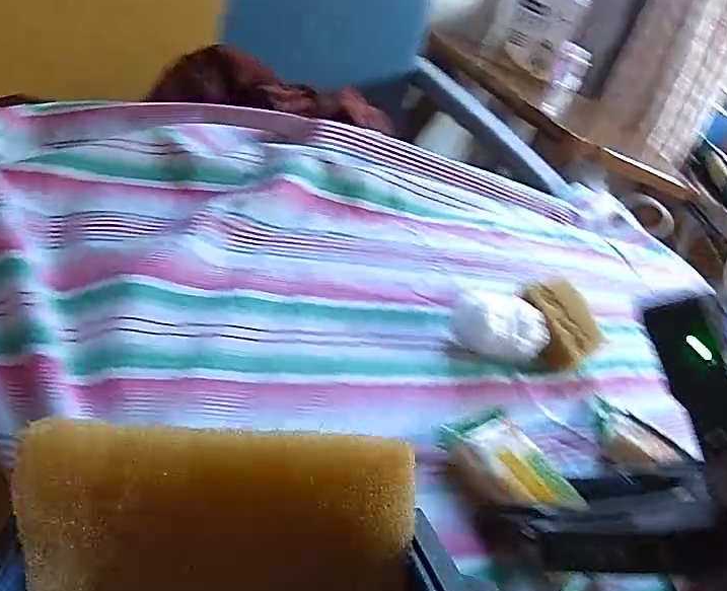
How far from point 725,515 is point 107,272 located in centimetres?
31.1

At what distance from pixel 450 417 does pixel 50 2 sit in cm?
80.6

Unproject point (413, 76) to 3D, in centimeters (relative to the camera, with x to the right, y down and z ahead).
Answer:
(10.5, -39.9, 109.7)

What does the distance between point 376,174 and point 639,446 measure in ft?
0.96

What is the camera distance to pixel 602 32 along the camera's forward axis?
1.56 metres

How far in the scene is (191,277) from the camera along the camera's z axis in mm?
342

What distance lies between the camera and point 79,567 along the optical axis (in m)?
0.09

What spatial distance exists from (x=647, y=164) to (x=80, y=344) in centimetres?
125.8

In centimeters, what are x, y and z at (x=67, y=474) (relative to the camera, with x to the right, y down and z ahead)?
(-4.8, 2.9, 9.1)

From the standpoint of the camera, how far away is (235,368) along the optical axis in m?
0.30

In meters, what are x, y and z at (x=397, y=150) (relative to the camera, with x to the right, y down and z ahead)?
(0.036, -0.137, 0.584)

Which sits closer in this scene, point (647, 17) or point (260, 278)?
point (260, 278)

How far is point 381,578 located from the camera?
9.6 centimetres

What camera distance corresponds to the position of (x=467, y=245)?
53.8 cm

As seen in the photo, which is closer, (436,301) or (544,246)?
(436,301)

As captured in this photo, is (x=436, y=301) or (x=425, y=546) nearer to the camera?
(x=425, y=546)

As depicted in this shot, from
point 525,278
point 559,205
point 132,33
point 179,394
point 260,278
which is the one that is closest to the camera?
point 179,394

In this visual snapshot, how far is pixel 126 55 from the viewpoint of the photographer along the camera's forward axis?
2.783 ft

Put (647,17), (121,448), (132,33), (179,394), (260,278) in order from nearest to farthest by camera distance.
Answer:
1. (121,448)
2. (179,394)
3. (260,278)
4. (132,33)
5. (647,17)

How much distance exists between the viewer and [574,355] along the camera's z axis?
432 mm

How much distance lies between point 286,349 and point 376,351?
0.06 m

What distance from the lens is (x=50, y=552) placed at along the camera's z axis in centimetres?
8.6

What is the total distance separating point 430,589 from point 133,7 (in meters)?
0.94
